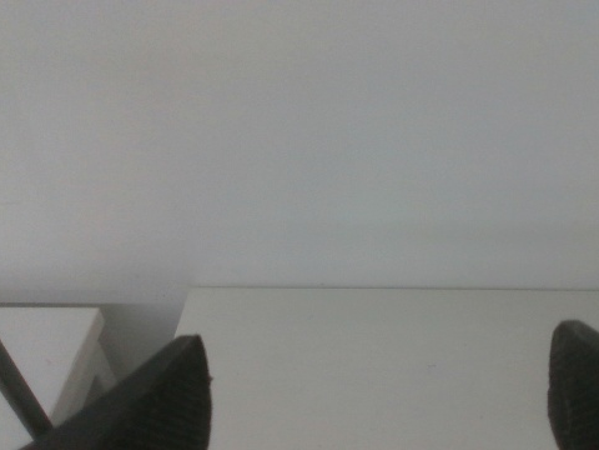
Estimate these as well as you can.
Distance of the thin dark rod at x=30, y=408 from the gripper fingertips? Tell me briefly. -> 44.6 cm, roughly.
